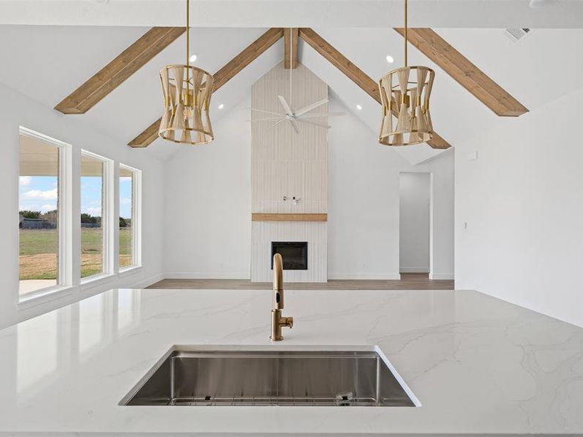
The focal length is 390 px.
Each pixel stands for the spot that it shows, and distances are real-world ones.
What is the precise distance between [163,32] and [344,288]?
4662 millimetres

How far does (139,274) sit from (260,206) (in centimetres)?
243

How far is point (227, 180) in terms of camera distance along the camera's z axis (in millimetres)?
7933

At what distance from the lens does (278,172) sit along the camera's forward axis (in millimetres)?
7366

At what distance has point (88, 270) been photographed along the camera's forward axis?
17.1 feet

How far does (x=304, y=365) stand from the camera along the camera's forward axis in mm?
1204

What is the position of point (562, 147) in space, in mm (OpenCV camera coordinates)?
(2613, -686, 3830)

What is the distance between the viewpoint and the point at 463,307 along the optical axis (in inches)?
67.6

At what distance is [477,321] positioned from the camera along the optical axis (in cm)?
149

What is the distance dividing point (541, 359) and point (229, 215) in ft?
23.3

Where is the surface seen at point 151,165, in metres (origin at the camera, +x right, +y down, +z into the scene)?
(-2.58, -0.97, 7.24)

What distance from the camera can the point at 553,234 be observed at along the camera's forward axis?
394 centimetres

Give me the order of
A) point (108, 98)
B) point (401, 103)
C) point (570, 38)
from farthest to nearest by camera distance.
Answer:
point (108, 98), point (570, 38), point (401, 103)

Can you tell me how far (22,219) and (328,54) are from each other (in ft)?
15.6

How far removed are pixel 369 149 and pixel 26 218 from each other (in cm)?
600

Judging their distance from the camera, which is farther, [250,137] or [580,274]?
[250,137]

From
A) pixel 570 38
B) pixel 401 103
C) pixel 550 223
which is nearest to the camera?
pixel 401 103

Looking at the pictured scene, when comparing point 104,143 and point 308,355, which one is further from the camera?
point 104,143

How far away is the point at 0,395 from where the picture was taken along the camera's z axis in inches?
34.3

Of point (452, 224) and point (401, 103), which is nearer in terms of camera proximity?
point (401, 103)

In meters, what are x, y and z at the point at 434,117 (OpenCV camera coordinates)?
(2.09, -1.48, 5.79)

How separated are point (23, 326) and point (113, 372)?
65 cm

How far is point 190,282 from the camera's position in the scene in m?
7.34
